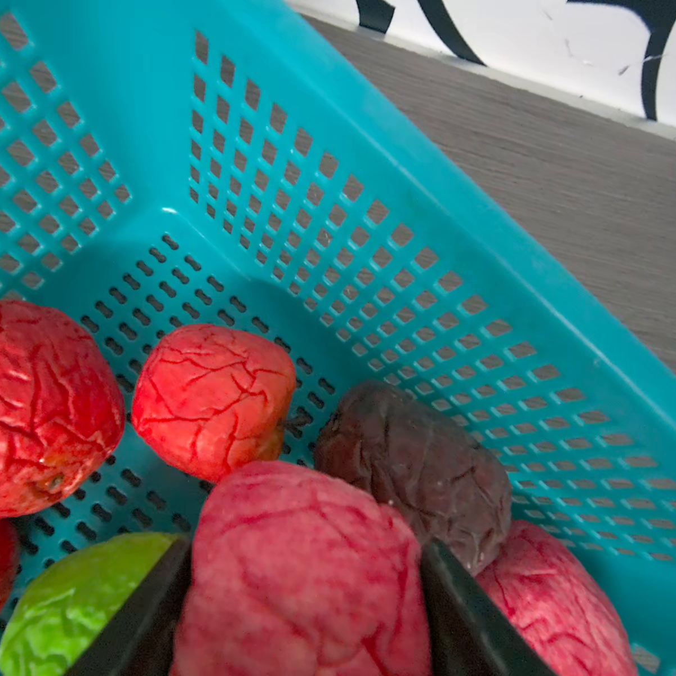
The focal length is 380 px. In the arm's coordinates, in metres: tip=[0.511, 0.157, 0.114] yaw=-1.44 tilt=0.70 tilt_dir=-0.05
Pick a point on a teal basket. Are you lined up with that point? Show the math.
Teal basket: pixel (143, 118)
Spot straight below the gripper: (319, 556)
Gap right in the picture ≈ -0.066 m
Gap up in the picture ≈ 0.141 m
Picture right, in the arm's axes = (cos(yaw), sin(yaw)) = (cos(-1.44), sin(-1.44)) = (0.130, -0.991)
Picture up, in the arm's axes = (-sin(yaw), cos(yaw)) = (0.991, 0.130)
Move = gap right × picture right + gap up × picture up = -0.066 × (0.130, -0.991) + 0.141 × (0.991, 0.130) = (0.131, 0.084) m
New position = tip + move = (0.511, 0.157) + (0.131, 0.084) = (0.642, 0.241) m
Distance to move = √(0.131² + 0.084²) = 0.156 m
Lined up (within 0.02 m)? 0.156 ≥ 0.02, so no
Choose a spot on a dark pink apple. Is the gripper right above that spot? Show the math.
Dark pink apple: pixel (301, 596)
Spot straight below the gripper: (319, 556)
Gap right in the picture ≈ -0.007 m
Gap up in the picture ≈ 0.000 m
Picture right, in the arm's axes = (cos(yaw), sin(yaw)) = (cos(-1.44), sin(-1.44)) = (0.130, -0.991)
Picture up, in the arm's axes = (-sin(yaw), cos(yaw)) = (0.991, 0.130)
Move = gap right × picture right + gap up × picture up = -0.007 × (0.130, -0.991) + 0.000 × (0.991, 0.130) = (-0.001, 0.007) m
New position = tip + move = (0.511, 0.157) + (-0.001, 0.007) = (0.510, 0.164) m
Distance to move = √((-0.001)² + 0.007²) = 0.007 m
Lined up (within 0.02 m)? 0.007 < 0.02, so yes
